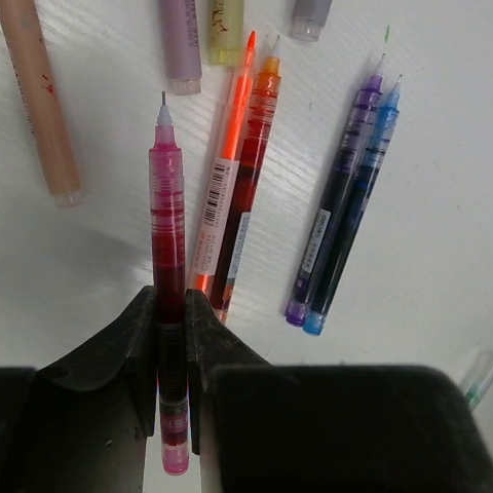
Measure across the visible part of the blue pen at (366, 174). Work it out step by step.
Real size ≈ 12.0 cm
Edge pixels: (312, 333), (400, 79)
Apparent size = sqrt((400 - 312)^2 + (333 - 79)^2) = 269 px
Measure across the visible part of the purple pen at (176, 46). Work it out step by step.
Real size ≈ 1.1 cm
Edge pixels: (165, 48), (198, 45)
Apparent size = sqrt((198 - 165)^2 + (48 - 45)^2) = 33 px
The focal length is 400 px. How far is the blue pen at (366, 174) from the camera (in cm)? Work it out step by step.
Distance = focal length * real size / apparent size = 400 * 12.0 / 269 = 17.8 cm
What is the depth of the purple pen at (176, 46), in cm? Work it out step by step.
Distance = focal length * real size / apparent size = 400 * 1.1 / 33 = 13.3 cm
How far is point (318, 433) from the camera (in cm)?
3.1
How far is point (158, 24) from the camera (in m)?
0.13
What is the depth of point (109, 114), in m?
0.14
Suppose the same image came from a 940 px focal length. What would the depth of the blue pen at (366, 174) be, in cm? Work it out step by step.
Distance = focal length * real size / apparent size = 940 * 12.0 / 269 = 41.9 cm
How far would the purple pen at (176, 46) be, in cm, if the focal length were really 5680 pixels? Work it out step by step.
Distance = focal length * real size / apparent size = 5680 * 1.1 / 33 = 189.3 cm
